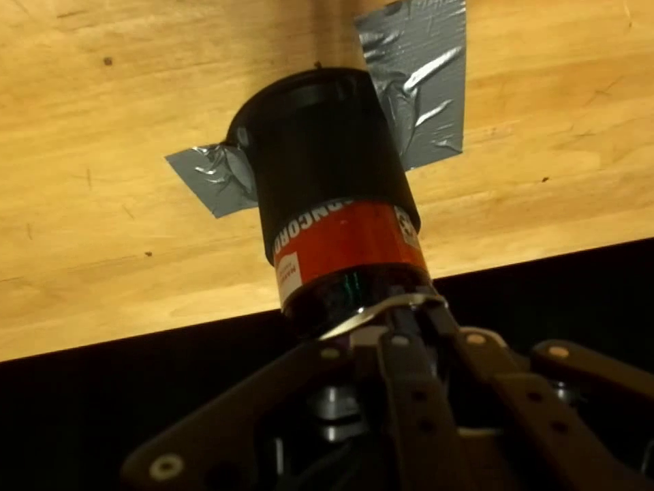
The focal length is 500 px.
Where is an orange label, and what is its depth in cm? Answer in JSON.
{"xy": [349, 234], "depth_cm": 21.0}
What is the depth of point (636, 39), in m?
0.259
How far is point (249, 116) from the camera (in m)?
0.249
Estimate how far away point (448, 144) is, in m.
0.311
